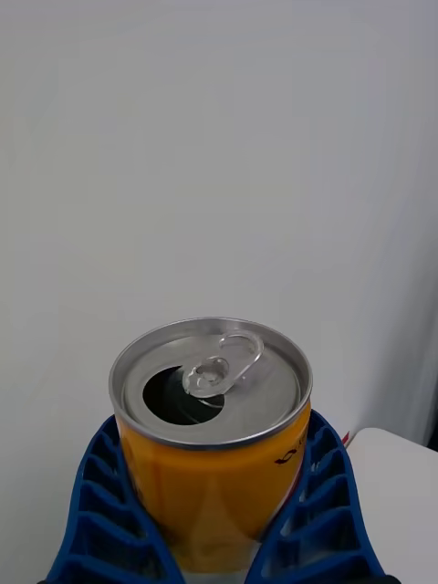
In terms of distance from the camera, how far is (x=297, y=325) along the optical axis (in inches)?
15.18

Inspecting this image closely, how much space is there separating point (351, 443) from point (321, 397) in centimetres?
23.4

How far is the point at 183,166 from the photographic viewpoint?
22.3cm

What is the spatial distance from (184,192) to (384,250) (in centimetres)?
42.1

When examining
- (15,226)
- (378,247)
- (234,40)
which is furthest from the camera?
(378,247)

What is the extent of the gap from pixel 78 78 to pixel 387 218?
0.47 m

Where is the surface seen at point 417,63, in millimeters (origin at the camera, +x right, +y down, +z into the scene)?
(260, -300, 462)

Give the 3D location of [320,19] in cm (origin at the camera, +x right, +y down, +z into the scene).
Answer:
(8.4, -22.4, 29.0)

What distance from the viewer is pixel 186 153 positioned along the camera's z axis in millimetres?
223

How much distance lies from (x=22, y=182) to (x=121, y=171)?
0.05m

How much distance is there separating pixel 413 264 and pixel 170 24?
641 millimetres

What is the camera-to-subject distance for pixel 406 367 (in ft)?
2.72

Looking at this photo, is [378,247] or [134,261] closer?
[134,261]

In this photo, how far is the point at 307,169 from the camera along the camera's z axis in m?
0.33

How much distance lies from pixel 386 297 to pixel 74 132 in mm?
570

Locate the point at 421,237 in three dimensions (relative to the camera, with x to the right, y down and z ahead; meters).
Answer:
(0.386, -0.107, 0.675)

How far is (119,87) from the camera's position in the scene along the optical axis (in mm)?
181

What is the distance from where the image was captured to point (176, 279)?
9.48 inches

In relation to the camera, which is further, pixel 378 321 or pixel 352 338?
pixel 378 321

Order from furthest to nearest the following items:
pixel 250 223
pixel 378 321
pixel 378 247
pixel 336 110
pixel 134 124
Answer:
pixel 378 321
pixel 378 247
pixel 336 110
pixel 250 223
pixel 134 124

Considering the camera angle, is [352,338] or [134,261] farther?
[352,338]

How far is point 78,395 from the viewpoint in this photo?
204 millimetres

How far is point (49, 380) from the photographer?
7.45 inches
